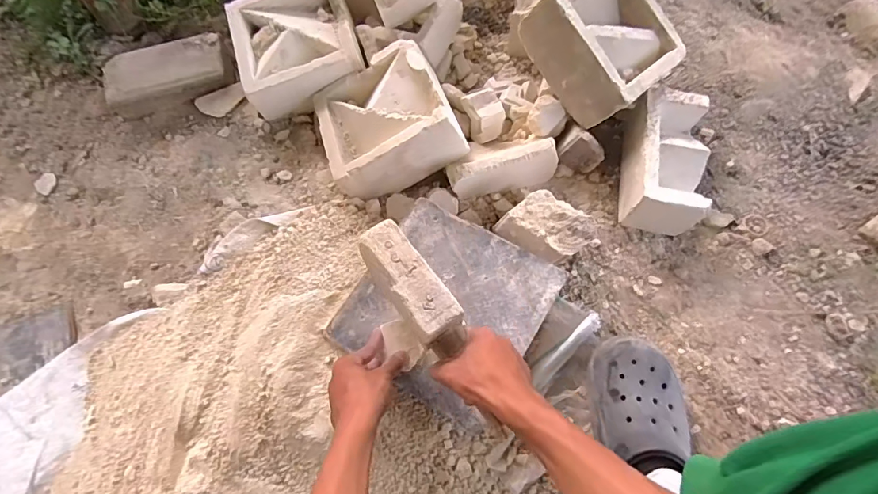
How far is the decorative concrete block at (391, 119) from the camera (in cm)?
75.2
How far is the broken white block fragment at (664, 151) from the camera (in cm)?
72.1
